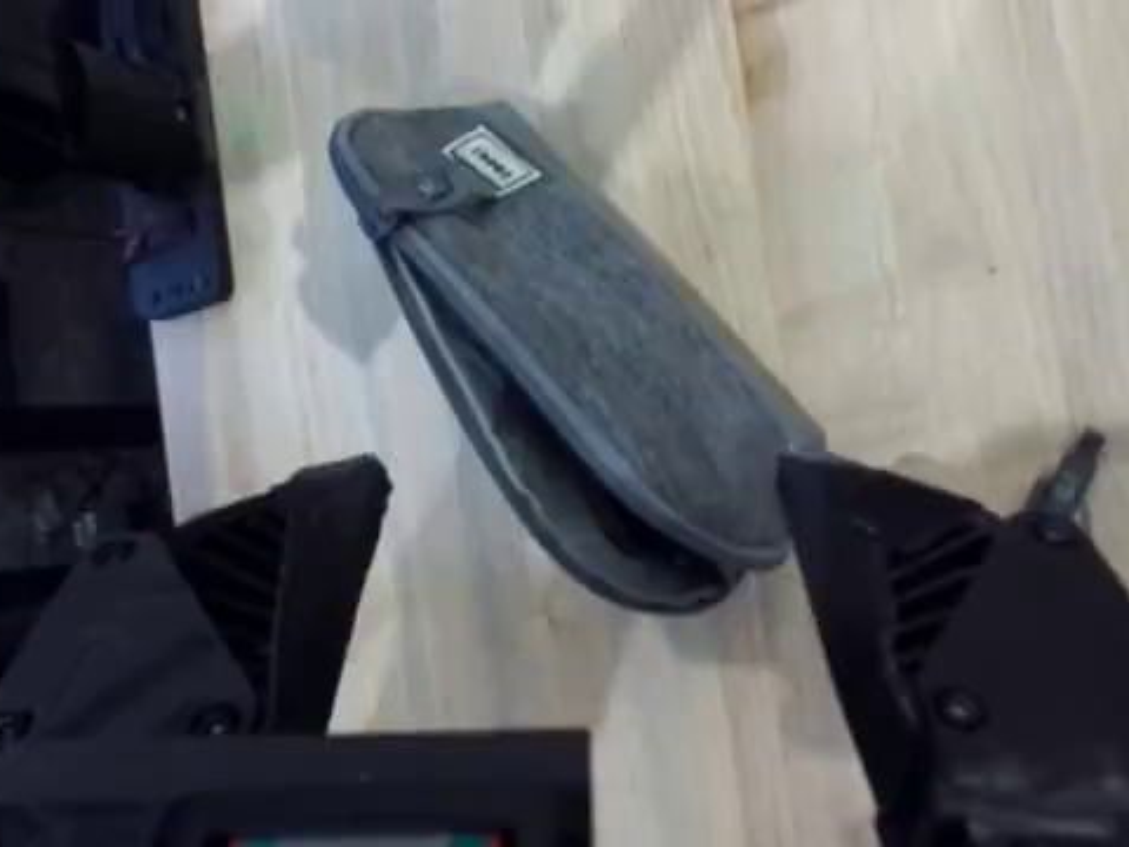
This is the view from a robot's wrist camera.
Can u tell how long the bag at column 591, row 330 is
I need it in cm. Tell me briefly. About 21.9 centimeters.
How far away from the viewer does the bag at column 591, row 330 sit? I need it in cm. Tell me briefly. Close to 28.0 centimeters.
